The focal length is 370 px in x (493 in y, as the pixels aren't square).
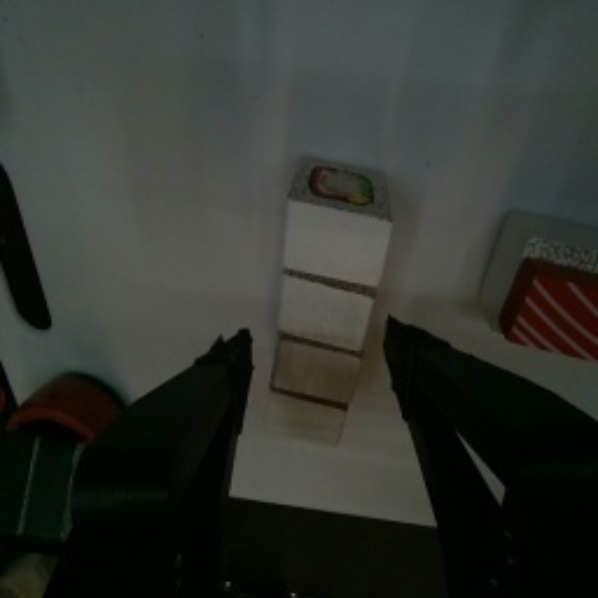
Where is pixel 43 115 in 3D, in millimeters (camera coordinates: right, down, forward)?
(-126, -66, 177)

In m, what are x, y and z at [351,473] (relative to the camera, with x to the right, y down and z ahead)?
(0.034, 0.087, 0.242)

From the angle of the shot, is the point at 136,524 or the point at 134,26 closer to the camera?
the point at 136,524

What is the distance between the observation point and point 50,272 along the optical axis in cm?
21.6

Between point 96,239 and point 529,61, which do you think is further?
point 96,239

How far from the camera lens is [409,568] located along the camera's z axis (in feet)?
0.901

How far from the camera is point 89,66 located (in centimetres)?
16.5

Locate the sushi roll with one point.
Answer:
(332, 293)

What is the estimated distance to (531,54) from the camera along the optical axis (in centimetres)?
14.2

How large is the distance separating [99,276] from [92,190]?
0.134 feet

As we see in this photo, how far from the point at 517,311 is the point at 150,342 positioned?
0.201 m

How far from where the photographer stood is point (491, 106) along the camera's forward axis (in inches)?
5.93

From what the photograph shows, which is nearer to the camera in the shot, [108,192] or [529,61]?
[529,61]

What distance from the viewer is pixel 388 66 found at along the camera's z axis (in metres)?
0.150

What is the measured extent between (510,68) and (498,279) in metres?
0.067

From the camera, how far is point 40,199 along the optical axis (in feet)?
0.643

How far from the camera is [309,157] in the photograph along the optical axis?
0.551 feet

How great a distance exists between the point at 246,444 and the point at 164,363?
2.65 inches
